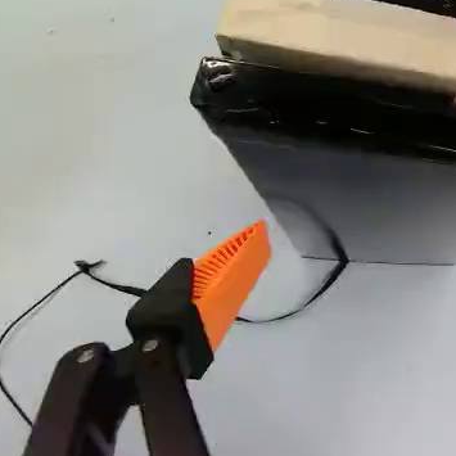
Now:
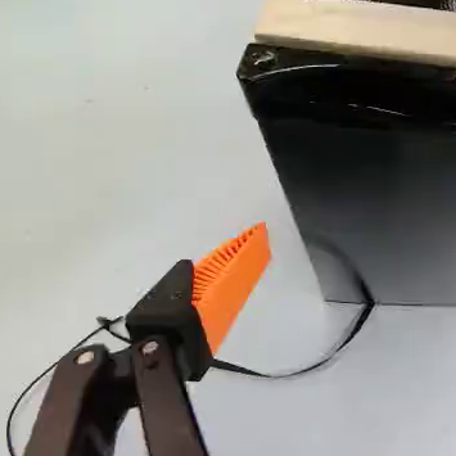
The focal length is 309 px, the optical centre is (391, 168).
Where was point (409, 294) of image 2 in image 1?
[382, 256]
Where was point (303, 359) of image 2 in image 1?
[280, 307]
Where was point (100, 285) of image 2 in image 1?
[76, 232]
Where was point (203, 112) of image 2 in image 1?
[176, 54]
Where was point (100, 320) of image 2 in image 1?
[79, 264]
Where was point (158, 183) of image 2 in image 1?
[130, 129]
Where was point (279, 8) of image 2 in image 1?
[244, 1]
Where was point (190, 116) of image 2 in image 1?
[162, 57]
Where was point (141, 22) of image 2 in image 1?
out of view
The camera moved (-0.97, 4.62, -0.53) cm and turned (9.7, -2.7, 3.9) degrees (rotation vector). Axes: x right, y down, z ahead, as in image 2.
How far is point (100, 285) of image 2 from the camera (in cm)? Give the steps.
Same point in image 1: (76, 232)
Lens distortion: too large to triangulate
Depth ~ 75.1 cm
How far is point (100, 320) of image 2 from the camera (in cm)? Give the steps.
Same point in image 1: (79, 264)
Lens distortion: too large to triangulate
Depth ~ 71.5 cm
